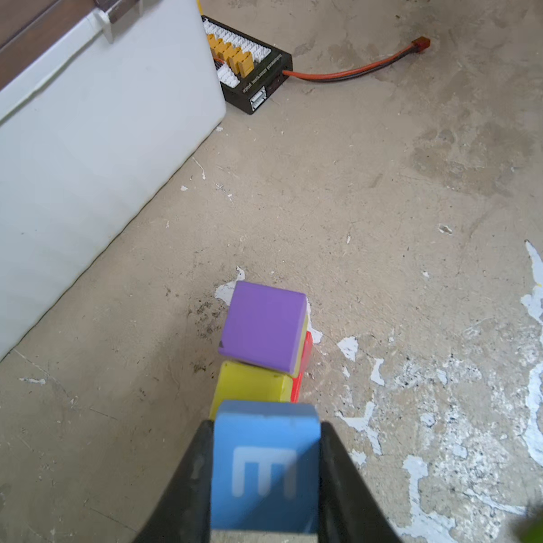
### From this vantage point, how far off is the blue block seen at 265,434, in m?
Close to 0.084 m.

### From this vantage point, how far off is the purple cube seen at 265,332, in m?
Close to 0.119 m.

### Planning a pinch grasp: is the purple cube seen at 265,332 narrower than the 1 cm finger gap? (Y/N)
N

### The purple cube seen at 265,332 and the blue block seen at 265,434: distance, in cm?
Best guess: 4.0 cm.

